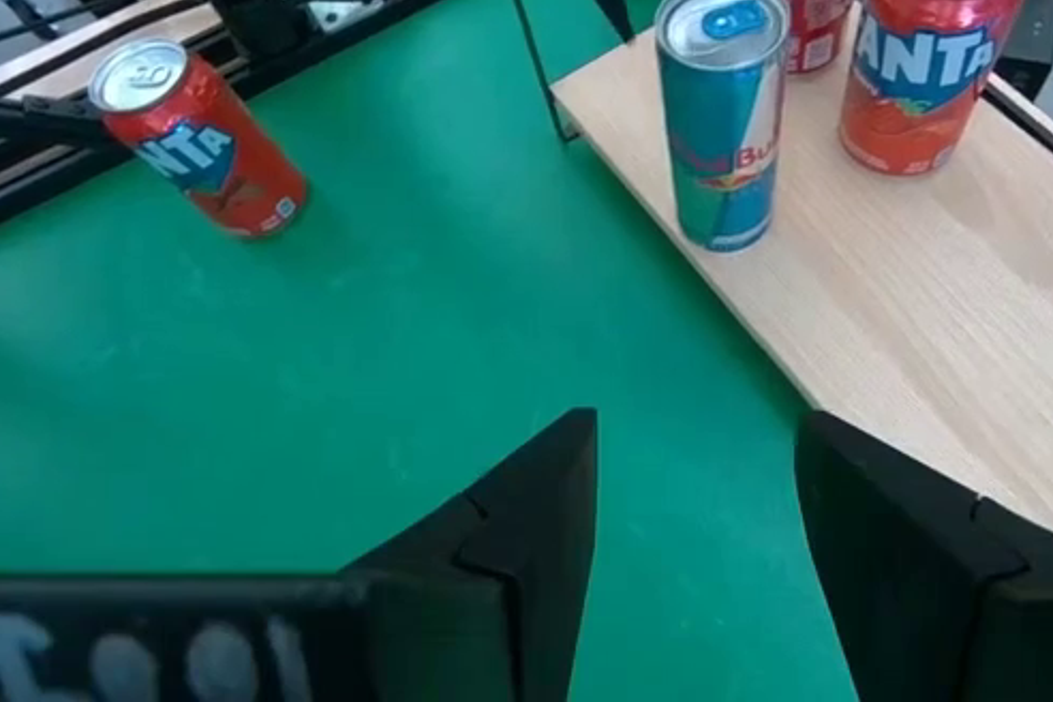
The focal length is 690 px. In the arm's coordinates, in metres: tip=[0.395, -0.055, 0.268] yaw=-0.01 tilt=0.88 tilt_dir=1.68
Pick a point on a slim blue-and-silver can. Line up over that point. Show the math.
Slim blue-and-silver can: pixel (720, 114)
Going straight down, the gripper lands at: (733, 622)
Error right in the picture ≈ 0.009 m
Error up in the picture ≈ 0.175 m
Picture right, in the arm's axes = (cos(yaw), sin(yaw)) = (cos(-0.01), sin(-0.01)) = (1.000, -0.010)
Picture up, in the arm's axes = (-sin(yaw), cos(yaw)) = (0.010, 1.000)
Move = error right × picture right + error up × picture up = 0.009 × (1.000, -0.010) + 0.175 × (0.010, 1.000) = (0.011, 0.175) m
Target = tip + move = (0.395, -0.055) + (0.011, 0.175) = (0.406, 0.120) m
Distance to move = √(0.011² + 0.175²) = 0.175 m
Lined up before the move (within 0.02 m)? 0.175 ≥ 0.02, so no
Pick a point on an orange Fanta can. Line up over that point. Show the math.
Orange Fanta can: pixel (917, 50)
Going straight down, the gripper lands at: (733, 622)
Error right in the picture ≈ 0.097 m
Error up in the picture ≈ 0.212 m
Picture right, in the arm's axes = (cos(yaw), sin(yaw)) = (cos(-0.01), sin(-0.01)) = (1.000, -0.010)
Picture up, in the arm's axes = (-sin(yaw), cos(yaw)) = (0.010, 1.000)
Move = error right × picture right + error up × picture up = 0.097 × (1.000, -0.010) + 0.212 × (0.010, 1.000) = (0.099, 0.211) m
Target = tip + move = (0.395, -0.055) + (0.099, 0.211) = (0.494, 0.156) m
Distance to move = √(0.099² + 0.211²) = 0.233 m
Lined up before the move (within 0.02 m)? 0.233 ≥ 0.02, so no
